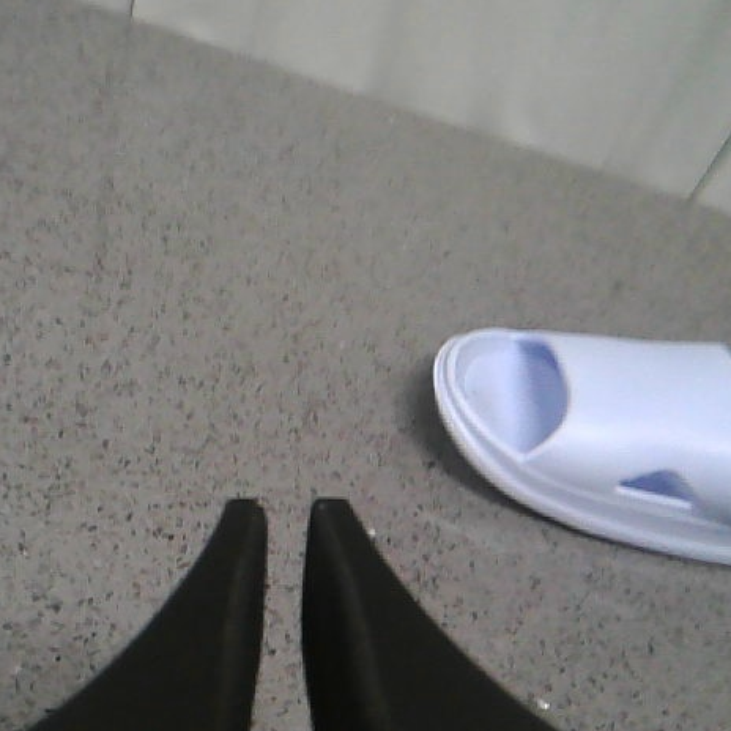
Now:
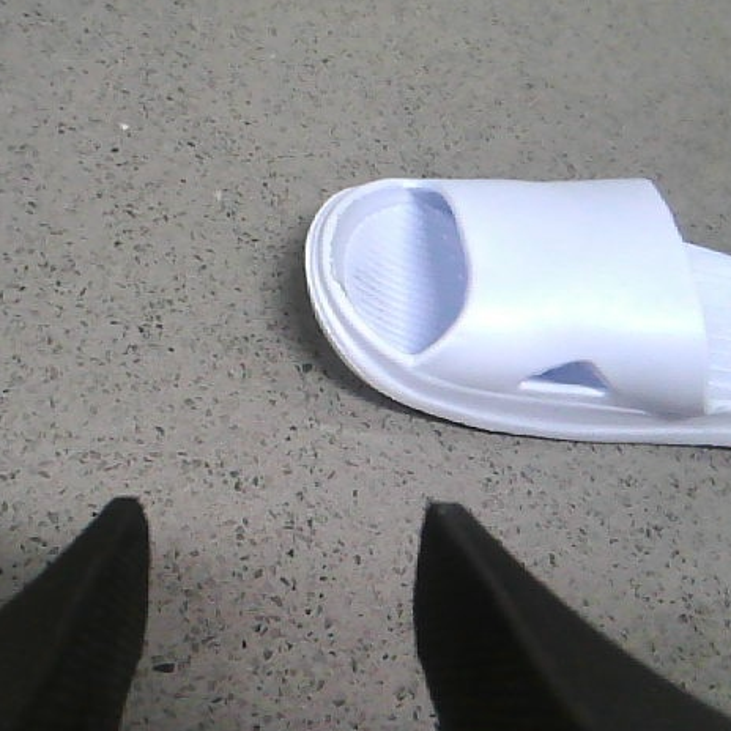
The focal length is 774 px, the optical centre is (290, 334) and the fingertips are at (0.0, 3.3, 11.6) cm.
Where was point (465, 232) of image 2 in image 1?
[565, 366]
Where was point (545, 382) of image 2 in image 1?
[638, 490]
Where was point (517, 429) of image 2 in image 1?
[615, 534]
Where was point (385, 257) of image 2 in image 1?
[497, 384]
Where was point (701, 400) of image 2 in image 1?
out of view
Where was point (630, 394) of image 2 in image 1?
[715, 507]
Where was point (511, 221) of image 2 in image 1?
[603, 362]
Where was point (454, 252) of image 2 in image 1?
[554, 386]
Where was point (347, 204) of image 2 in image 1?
[466, 341]
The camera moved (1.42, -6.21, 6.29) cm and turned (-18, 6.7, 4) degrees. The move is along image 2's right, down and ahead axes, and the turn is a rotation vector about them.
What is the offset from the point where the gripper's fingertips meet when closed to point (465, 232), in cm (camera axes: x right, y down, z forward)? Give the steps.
Match in image 1: (565, 366)
Lens distortion: small
Without the rotation = (565, 366) rotated by (18, -6.7, -4) degrees = (468, 104)
Disparity in y = 104 - 232 = -128 px
Pixels from centre = 104 - 334 = -230 px
Depth = (focal length * move down - pixels from centre * move ahead) / disparity = (774 * (-6.21) - (-230) * 6.29) / (-128) = (-4806.54 - (-1446.7)) / (-128) = -3359.84 / (-128) = 26.2 cm
Right of the camera = (x - centre x) * depth / focal length = (465 - 290) * 26.2 / 774 = 5.9 cm
Down from the camera = (y - centre y) * depth / focal length = (232 - 334) * 26.2 / 774 = -3.5 cm
Offset = (right, down, depth) - fingertips = (5.9, -3.5, 26.2) - (0.0, 3.3, 11.6) = (5.9, -6.8, 14.6) cm
Between the fingers? no
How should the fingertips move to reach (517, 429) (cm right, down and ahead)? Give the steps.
Match in image 1: (615, 534)
Lens distortion: small
Without the rotation = (615, 534) rotated by (18, -6.7, -4) degrees = (510, 265)
Disparity in y = 265 - 429 = -164 px
Pixels from centre = 265 - 334 = -69 px
Depth = (focal length * move down - pixels from centre * move ahead) / disparity = (774 * (-6.21) - (-69) * 6.29) / (-164) = (-4806.54 - (-434.01)) / (-164) = -4372.53 / (-164) = 26.7 cm
Right of the camera = (x - centre x) * depth / focal length = (517 - 290) * 26.7 / 774 = 7.8 cm
Down from the camera = (y - centre y) * depth / focal length = (429 - 334) * 26.7 / 774 = 3.3 cm
Offset = (right, down, depth) - fingertips = (7.8, 3.3, 26.7) - (0.0, 3.3, 11.6) = (7.8, 0.0, 15.1) cm
Between the fingers? no
